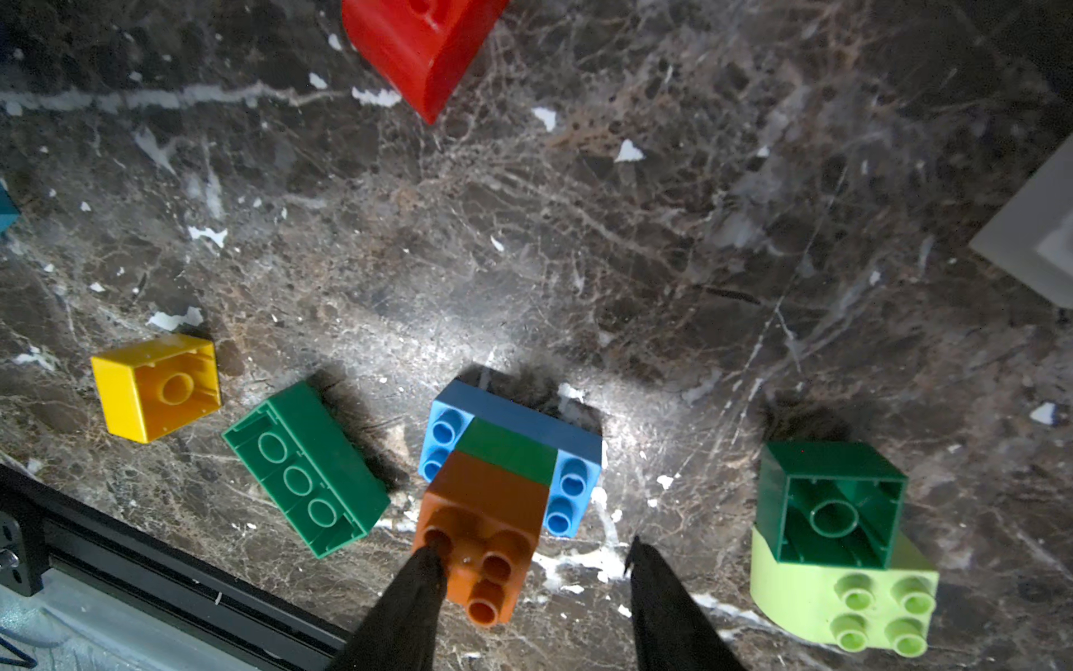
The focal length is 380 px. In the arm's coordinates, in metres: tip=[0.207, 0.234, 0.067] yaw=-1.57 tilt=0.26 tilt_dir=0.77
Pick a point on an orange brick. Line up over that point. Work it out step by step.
Orange brick: pixel (482, 511)
Where the gripper would land: (533, 559)
Offset right in the picture ≈ -0.014 m
Offset up in the picture ≈ 0.009 m
Picture right, in the arm's axes = (cos(yaw), sin(yaw)) = (cos(-1.57), sin(-1.57)) = (0.001, -1.000)
Picture up, in the arm's axes = (-sin(yaw), cos(yaw)) = (1.000, 0.001)
Move = offset right × picture right + offset up × picture up = -0.014 × (0.001, -1.000) + 0.009 × (1.000, 0.001) = (0.009, 0.014) m
New position = tip + move = (0.207, 0.234) + (0.009, 0.014) = (0.216, 0.248) m
Distance to move = √(0.009² + 0.014²) = 0.017 m
Lined up before the move (within 0.02 m)? 0.017 < 0.02, so yes
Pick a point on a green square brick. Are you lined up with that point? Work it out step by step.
Green square brick: pixel (831, 506)
Where the gripper would land: (533, 559)
Offset right in the picture ≈ 0.091 m
Offset up in the picture ≈ -0.005 m, after correcting for the viewing angle (in raw pixels, the point is above the landing spot)
Picture right, in the arm's axes = (cos(yaw), sin(yaw)) = (cos(-1.57), sin(-1.57)) = (0.001, -1.000)
Picture up, in the arm's axes = (-sin(yaw), cos(yaw)) = (1.000, 0.001)
Move = offset right × picture right + offset up × picture up = 0.091 × (0.001, -1.000) + (-0.005) × (1.000, 0.001) = (-0.005, -0.091) m
New position = tip + move = (0.207, 0.234) + (-0.005, -0.091) = (0.202, 0.143) m
Distance to move = √((-0.005)² + (-0.091)²) = 0.091 m
Lined up (within 0.02 m)? 0.091 ≥ 0.02, so no
